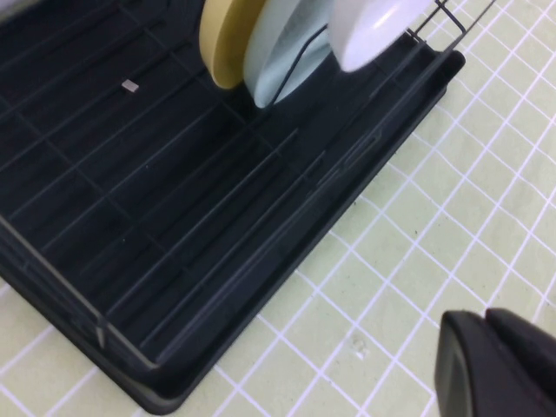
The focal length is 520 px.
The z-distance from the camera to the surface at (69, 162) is 37.3 cm.
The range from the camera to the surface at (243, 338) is 38.7 cm.
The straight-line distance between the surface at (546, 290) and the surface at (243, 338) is 27.9 cm.
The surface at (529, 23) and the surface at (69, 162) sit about 54.0 cm from each other.
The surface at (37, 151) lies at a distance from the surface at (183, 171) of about 10.2 cm.
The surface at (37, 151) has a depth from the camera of 37.4 cm.
